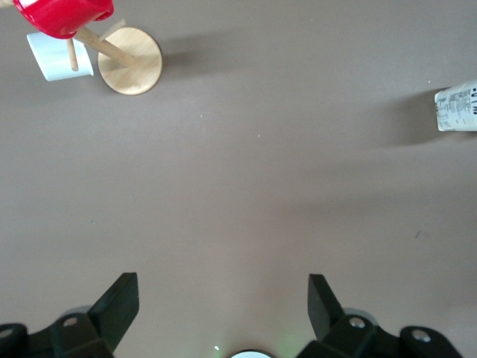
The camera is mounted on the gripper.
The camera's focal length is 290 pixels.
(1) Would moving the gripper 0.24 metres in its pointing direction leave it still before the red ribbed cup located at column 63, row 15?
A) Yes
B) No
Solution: B
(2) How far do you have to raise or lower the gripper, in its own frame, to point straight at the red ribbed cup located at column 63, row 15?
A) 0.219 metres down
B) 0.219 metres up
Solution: B
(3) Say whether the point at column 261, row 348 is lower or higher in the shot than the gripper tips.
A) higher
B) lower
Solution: B
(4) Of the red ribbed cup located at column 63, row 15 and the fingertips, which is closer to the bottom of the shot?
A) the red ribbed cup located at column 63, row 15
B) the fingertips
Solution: B
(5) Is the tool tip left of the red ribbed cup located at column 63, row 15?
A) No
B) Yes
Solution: A
